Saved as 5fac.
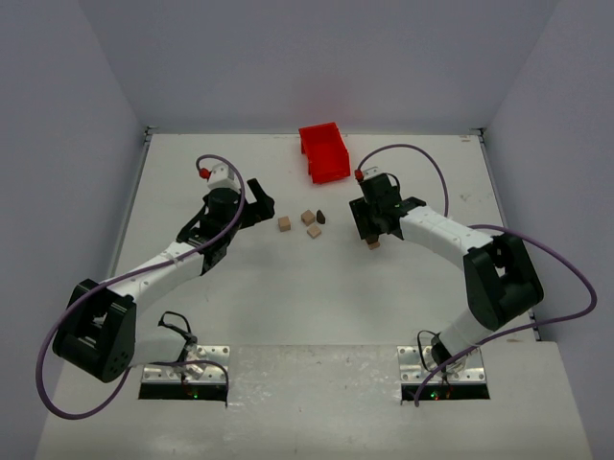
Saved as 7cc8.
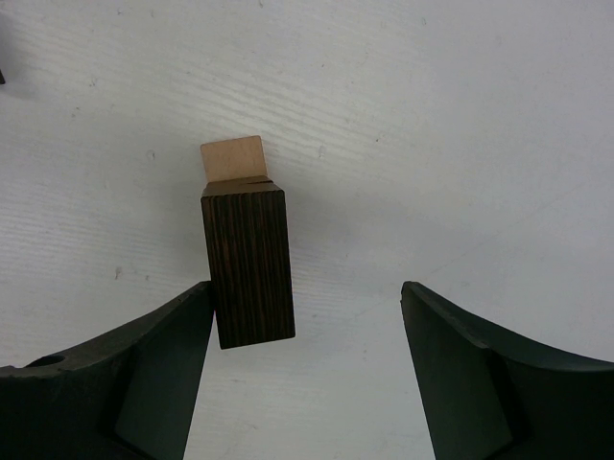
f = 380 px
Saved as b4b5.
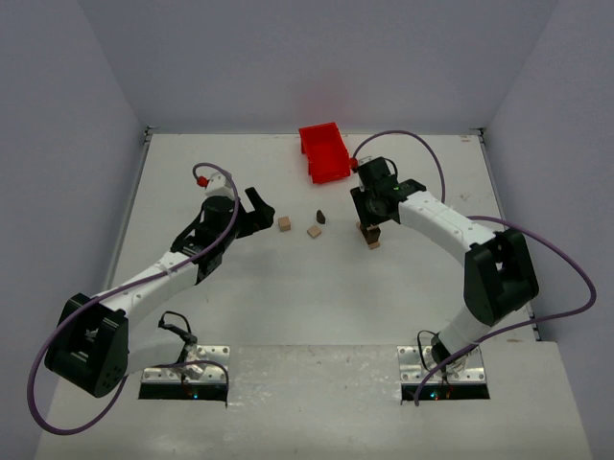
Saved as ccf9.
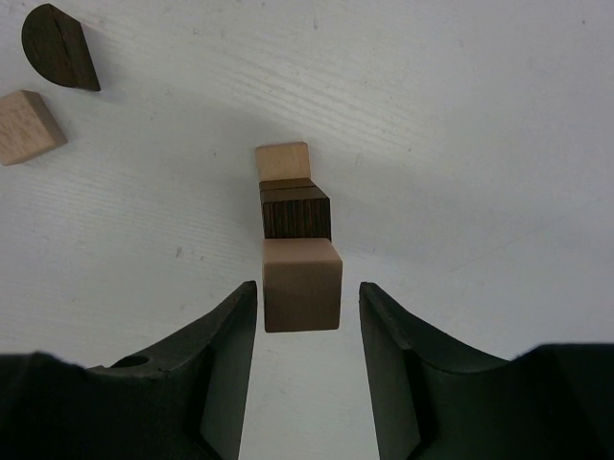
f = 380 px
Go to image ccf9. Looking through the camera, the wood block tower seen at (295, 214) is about 6.5 inches away.
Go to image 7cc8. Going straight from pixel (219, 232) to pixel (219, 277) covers 0.7 inches.
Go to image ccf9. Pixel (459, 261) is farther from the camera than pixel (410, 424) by 7.7 inches.
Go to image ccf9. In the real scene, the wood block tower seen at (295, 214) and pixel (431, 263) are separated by 5.5 inches, point to point.
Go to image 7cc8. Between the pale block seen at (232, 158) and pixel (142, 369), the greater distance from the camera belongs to the pale block seen at (232, 158).
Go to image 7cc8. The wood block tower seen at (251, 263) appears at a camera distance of 5.4 inches.
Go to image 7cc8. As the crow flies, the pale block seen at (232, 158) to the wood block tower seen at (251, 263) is 2.7 inches.
